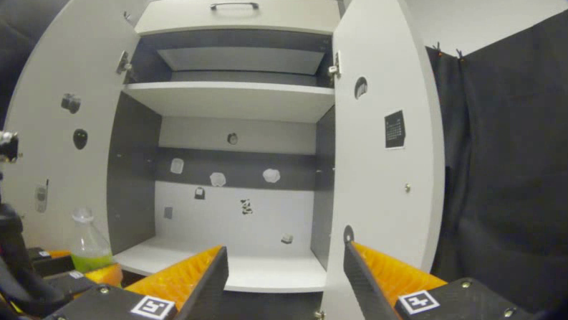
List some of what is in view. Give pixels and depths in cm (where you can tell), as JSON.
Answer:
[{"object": "black cloth wall", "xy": [531, 176]}, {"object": "bottle", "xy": [89, 244]}, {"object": "open cabinet", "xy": [238, 100], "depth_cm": 52.5}]

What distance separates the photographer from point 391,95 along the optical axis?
0.24 metres

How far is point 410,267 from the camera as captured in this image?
3.99 inches

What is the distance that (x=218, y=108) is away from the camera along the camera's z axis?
589 millimetres

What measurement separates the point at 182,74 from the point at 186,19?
27.9 centimetres

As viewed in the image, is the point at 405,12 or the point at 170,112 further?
the point at 170,112

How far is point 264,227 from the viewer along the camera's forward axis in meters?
0.70

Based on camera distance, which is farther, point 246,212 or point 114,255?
point 246,212

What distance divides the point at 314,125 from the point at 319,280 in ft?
1.72

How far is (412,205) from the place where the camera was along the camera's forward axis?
0.651 ft

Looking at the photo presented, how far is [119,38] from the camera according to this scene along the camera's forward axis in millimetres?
338

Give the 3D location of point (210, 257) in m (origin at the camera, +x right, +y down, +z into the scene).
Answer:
(-0.046, 0.071, 0.128)

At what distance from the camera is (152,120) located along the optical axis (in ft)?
1.95

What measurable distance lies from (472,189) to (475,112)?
0.42m

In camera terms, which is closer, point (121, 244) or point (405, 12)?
point (405, 12)

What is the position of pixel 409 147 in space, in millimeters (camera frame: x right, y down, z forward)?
(129, -14, 210)

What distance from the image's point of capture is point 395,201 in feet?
0.75

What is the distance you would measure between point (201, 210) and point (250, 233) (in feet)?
0.58
